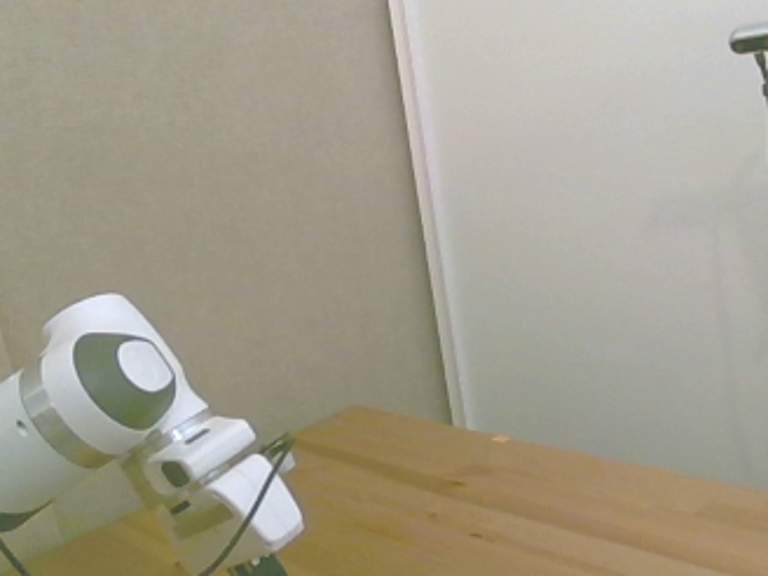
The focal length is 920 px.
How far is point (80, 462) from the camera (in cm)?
67.7
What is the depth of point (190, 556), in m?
0.837
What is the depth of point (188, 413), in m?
0.770
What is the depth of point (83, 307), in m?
0.751
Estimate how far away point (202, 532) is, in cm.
79.3
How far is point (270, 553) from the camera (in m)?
0.780
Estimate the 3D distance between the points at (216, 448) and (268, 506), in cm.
6.2
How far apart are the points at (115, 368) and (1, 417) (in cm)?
8.7
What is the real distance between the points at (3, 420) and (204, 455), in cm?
14.4
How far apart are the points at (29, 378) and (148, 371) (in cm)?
8.2
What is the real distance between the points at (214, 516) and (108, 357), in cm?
17.2
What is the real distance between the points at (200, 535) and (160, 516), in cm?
6.4
